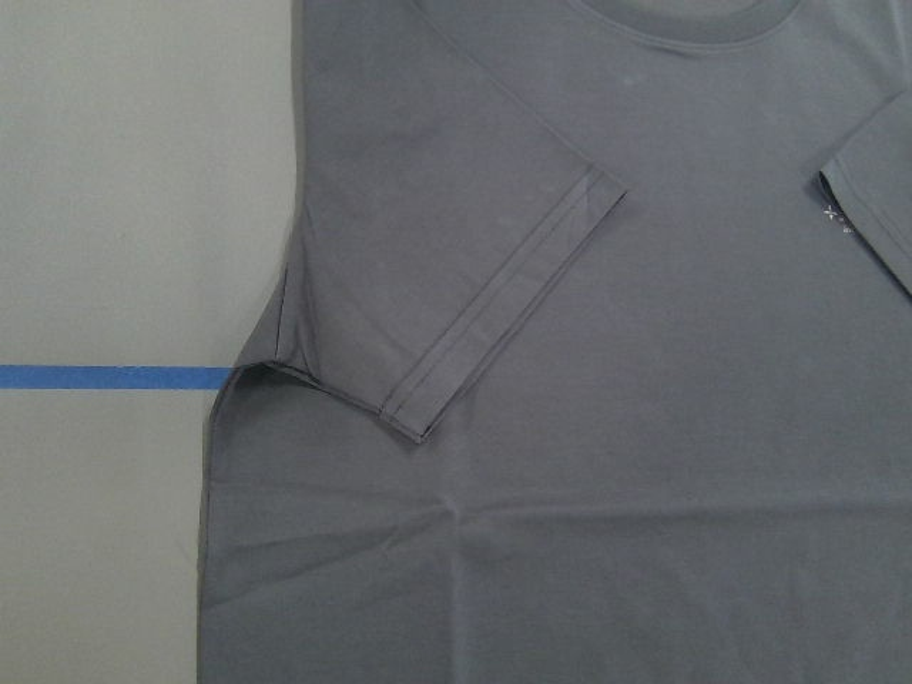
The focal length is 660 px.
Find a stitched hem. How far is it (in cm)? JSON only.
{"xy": [495, 314], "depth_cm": 32.4}
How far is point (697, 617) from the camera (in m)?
0.310
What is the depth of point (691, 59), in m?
0.377
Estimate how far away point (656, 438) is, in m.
0.325
